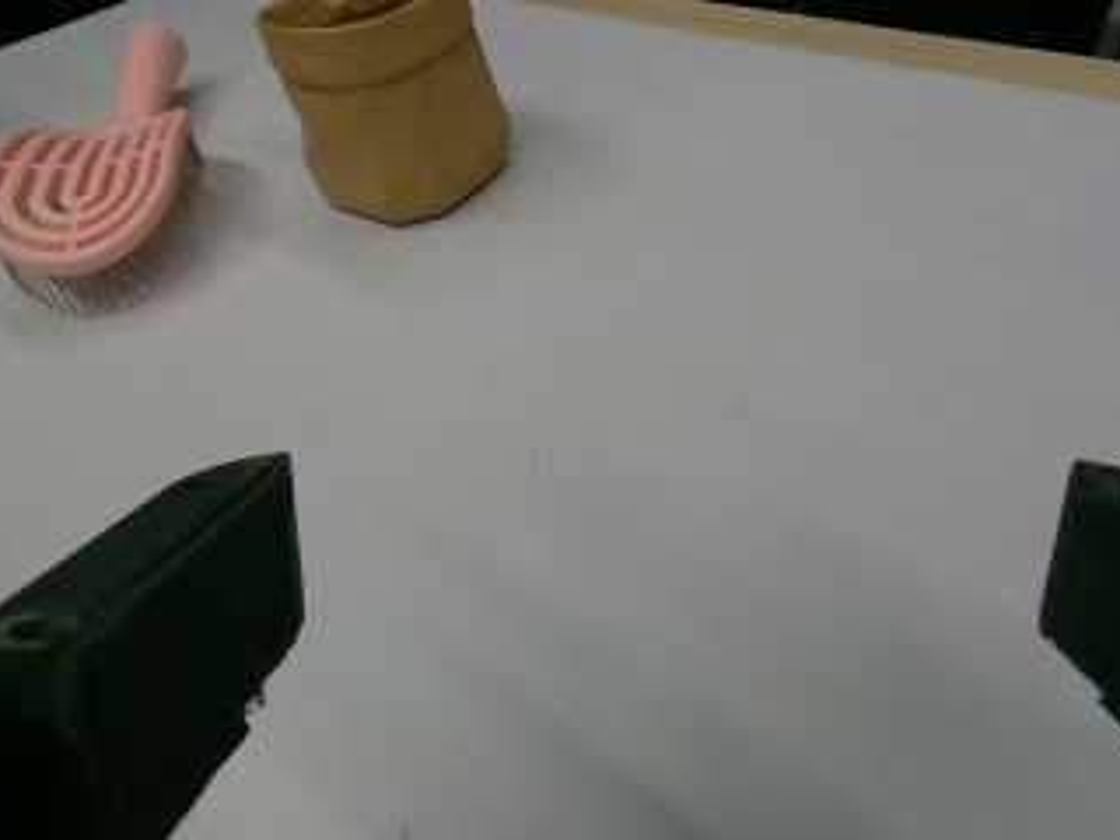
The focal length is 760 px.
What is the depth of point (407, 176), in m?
0.287
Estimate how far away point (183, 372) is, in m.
0.258
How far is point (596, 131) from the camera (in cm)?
34.3
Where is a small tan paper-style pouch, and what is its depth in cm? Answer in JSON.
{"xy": [386, 106], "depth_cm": 26.8}
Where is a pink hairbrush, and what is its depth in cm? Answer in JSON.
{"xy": [89, 190], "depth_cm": 28.7}
